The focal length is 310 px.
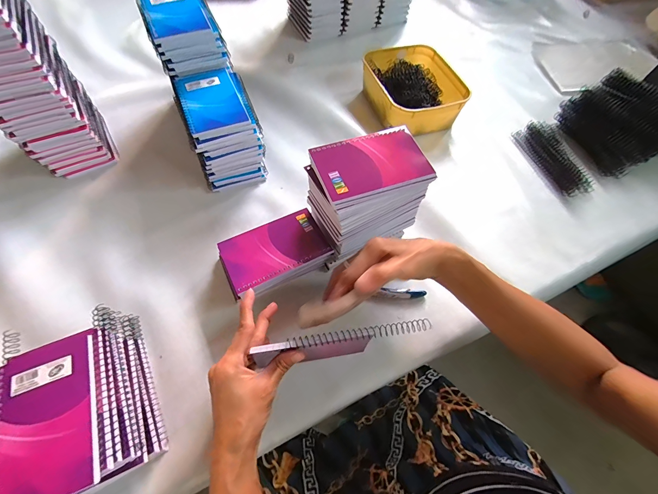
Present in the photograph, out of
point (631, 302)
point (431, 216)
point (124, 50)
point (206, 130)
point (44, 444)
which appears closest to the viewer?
point (44, 444)

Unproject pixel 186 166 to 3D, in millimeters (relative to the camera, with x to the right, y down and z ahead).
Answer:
(-246, -139, 530)

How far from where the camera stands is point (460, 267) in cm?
34.2

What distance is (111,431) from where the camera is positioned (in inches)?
11.00

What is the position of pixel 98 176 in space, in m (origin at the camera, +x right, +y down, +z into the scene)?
(-0.396, -0.121, 0.526)

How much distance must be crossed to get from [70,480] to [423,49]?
82.5cm

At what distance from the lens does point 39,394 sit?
0.282 meters

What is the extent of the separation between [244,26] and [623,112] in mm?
846

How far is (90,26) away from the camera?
735 millimetres

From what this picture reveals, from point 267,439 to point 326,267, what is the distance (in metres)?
0.222

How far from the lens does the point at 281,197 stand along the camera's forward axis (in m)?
0.513

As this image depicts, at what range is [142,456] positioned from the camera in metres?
0.301

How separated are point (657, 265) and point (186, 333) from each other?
172.8 centimetres

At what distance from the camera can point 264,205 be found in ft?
1.648

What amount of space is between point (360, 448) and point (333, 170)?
474 mm

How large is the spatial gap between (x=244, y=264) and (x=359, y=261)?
14.8cm

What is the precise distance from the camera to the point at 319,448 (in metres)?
0.517

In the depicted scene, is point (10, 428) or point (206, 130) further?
point (206, 130)

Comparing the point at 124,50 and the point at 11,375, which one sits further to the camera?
the point at 124,50

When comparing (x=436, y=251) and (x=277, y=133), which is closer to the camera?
(x=436, y=251)

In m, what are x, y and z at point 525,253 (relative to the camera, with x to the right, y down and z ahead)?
(0.303, 0.011, 0.474)

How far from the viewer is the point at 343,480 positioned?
0.478 m

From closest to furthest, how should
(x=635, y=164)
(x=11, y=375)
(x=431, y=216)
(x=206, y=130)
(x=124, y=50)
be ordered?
(x=11, y=375) < (x=206, y=130) < (x=431, y=216) < (x=635, y=164) < (x=124, y=50)
